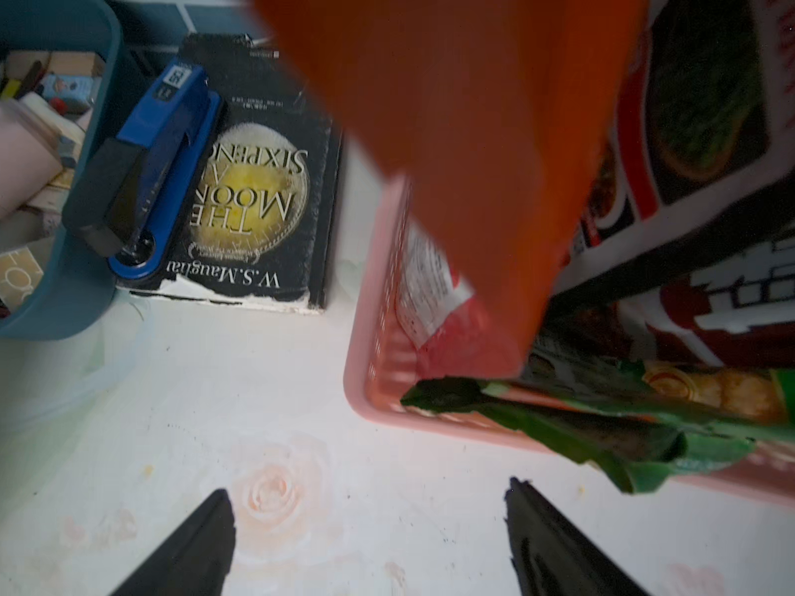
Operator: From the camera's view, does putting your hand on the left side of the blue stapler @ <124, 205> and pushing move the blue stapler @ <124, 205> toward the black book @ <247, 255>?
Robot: yes
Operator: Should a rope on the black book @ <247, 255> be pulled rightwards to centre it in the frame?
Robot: yes
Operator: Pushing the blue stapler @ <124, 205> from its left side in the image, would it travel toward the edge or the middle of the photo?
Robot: the middle
